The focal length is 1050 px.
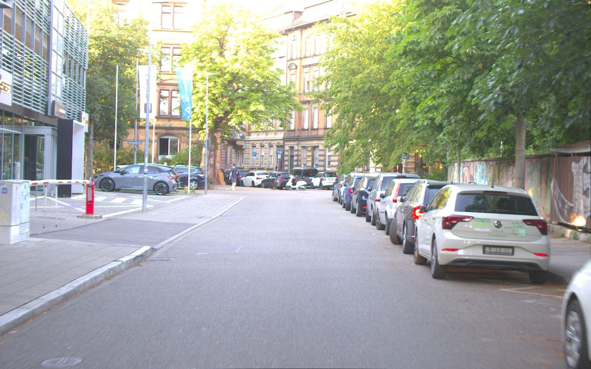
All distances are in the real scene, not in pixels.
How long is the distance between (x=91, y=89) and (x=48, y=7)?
49.3 ft

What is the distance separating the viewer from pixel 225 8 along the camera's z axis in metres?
75.8

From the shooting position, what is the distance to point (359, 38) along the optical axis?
171ft

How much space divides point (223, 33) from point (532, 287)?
6084cm

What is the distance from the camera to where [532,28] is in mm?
14721

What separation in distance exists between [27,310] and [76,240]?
887cm

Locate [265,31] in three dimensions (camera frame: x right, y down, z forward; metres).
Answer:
(-2.01, -10.52, 74.90)

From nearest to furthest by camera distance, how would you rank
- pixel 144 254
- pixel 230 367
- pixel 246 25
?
pixel 230 367 → pixel 144 254 → pixel 246 25

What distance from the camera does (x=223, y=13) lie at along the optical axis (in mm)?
75186

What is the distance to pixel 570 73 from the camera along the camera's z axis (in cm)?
1526

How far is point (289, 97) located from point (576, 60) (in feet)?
191

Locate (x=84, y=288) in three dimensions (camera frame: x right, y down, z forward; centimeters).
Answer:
(-260, 134, 1313)

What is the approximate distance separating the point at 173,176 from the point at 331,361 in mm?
47051

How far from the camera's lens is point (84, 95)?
53231mm

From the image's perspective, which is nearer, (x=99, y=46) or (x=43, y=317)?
(x=43, y=317)

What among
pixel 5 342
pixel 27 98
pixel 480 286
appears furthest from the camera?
pixel 27 98

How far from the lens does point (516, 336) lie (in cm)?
1000

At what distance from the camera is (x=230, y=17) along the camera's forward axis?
7559cm

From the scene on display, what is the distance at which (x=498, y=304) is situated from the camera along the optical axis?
1254 centimetres

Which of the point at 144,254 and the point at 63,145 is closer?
the point at 144,254

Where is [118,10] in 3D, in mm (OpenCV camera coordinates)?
(-12278, -11889, 73946)

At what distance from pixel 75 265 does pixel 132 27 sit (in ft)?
203
